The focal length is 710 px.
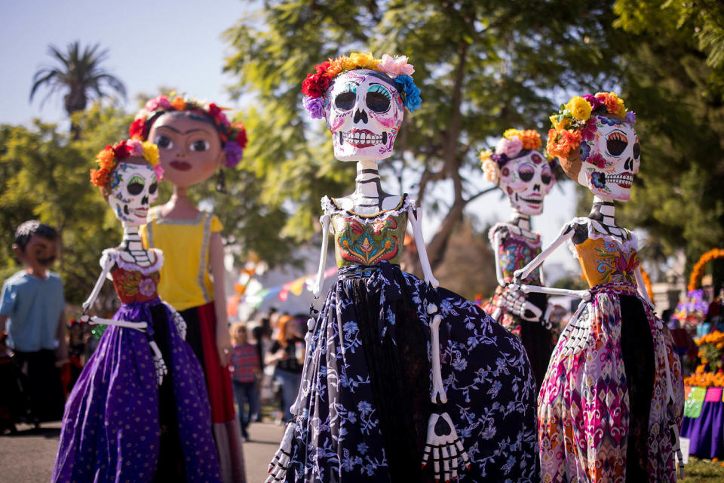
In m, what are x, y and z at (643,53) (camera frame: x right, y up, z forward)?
(6.42, 4.27, 16.23)

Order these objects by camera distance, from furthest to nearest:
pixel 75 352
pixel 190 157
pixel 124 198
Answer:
pixel 75 352
pixel 190 157
pixel 124 198

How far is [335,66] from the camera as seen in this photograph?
4629 mm

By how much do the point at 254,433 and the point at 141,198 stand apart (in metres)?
5.66

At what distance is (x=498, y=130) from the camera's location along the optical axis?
1170 centimetres

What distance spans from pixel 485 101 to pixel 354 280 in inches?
332

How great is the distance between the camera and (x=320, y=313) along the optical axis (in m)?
4.16

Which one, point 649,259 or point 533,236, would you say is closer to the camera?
point 533,236

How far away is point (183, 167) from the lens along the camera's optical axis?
6.44 m

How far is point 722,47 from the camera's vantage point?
246 inches

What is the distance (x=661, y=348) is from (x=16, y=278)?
7319 millimetres

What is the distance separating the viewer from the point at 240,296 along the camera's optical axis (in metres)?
25.0

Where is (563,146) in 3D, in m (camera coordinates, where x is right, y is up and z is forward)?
(1.41, 0.66, 4.98)

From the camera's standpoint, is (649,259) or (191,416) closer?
(191,416)

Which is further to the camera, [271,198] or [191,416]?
[271,198]

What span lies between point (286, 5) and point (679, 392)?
959cm

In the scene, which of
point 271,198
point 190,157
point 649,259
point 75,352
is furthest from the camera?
point 649,259

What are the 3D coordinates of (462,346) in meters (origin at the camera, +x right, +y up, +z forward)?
(0.57, -0.59, 4.04)

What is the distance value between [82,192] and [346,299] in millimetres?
16752

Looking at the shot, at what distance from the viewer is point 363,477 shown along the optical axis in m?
3.57

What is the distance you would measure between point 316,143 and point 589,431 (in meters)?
8.83

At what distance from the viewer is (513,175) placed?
6.50 m

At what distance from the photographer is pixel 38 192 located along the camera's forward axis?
18.8 meters
